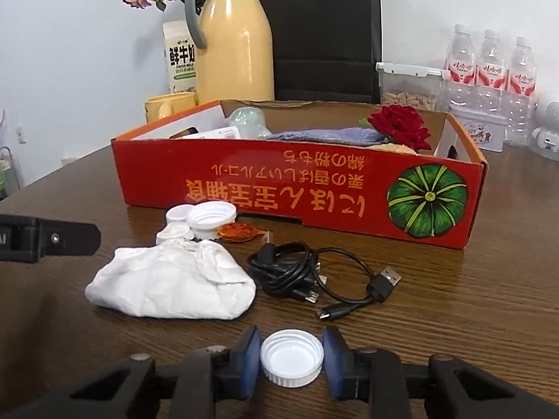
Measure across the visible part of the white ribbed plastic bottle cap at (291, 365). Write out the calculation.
Actual size ≈ 2.3 cm
Edges: (291, 329), (291, 388)
Apparent size = 388 - 329 = 59 px
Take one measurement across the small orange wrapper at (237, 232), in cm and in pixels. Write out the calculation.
Actual size ≈ 3.9 cm
Edges: (217, 232), (269, 232)
Apparent size = 269 - 217 = 52 px
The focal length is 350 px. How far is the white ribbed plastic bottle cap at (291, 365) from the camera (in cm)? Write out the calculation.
Depth = focal length · actual size / apparent size = 350 · 2.3 / 59 = 13.6 cm
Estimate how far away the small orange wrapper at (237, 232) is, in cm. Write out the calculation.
Depth = focal length · actual size / apparent size = 350 · 3.9 / 52 = 26.2 cm
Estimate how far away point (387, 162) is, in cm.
23.0
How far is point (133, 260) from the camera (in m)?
0.227
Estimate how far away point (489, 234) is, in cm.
27.0
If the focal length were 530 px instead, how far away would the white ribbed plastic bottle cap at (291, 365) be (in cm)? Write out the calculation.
Depth = focal length · actual size / apparent size = 530 · 2.3 / 59 = 20.7 cm
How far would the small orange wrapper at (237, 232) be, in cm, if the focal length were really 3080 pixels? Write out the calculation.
Depth = focal length · actual size / apparent size = 3080 · 3.9 / 52 = 231.0 cm
